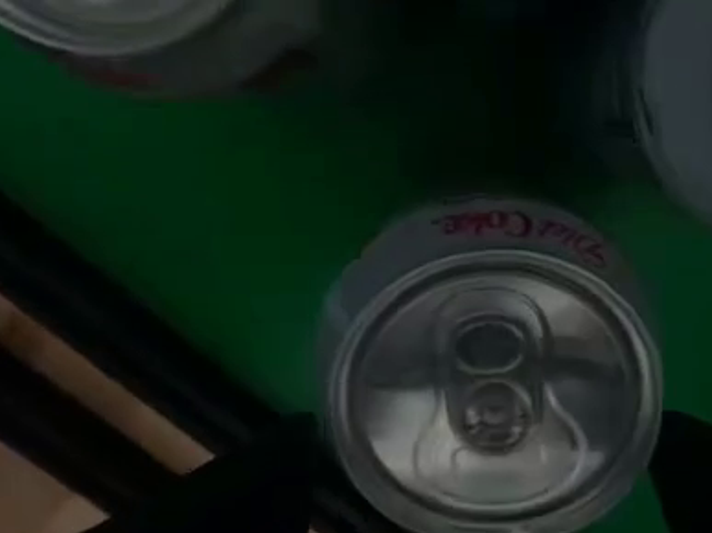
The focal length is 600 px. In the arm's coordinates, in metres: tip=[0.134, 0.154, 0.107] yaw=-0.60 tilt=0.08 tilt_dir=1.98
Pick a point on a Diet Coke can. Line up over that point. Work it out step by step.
Diet Coke can: at (492, 377)
Spot straight below the gripper: (486, 441)
Error right in the picture ≈ 0.001 m
Error up in the picture ≈ 0.015 m
Picture right, in the arm's axes = (cos(yaw), sin(yaw)) = (cos(-0.60), sin(-0.60)) = (0.825, -0.565)
Picture up, in the arm's axes = (-sin(yaw), cos(yaw)) = (0.565, 0.825)
Move = error right · picture right + error up · picture up = 0.001 · (0.825, -0.565) + 0.015 · (0.565, 0.825) = (0.009, 0.012) m
Goal = tip + move = (0.134, 0.154) + (0.009, 0.012) = (0.143, 0.166) m
Length of the move = √(0.009² + 0.012²) = 0.015 m
Lined up before the move (within 0.02 m)? 0.015 < 0.02, so yes
